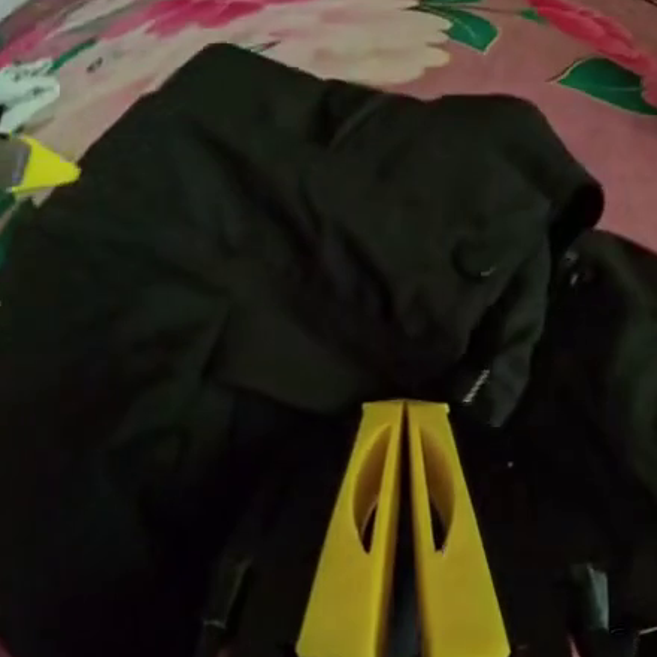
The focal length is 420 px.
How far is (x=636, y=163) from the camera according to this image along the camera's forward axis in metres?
0.38

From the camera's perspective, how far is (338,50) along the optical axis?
22.51 inches

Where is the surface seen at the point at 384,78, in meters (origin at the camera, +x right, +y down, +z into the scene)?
(0.060, -0.324, 0.499)

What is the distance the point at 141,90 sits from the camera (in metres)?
0.60

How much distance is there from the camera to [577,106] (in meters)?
0.45

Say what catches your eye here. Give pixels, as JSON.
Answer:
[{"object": "hoodie", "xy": [275, 282]}]

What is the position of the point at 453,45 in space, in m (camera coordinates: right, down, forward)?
(0.170, -0.444, 0.564)

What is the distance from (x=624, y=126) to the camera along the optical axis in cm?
43.0

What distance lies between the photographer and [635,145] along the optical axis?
1.324ft

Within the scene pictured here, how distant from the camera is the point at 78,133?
553 mm

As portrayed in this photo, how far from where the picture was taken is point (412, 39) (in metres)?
0.58
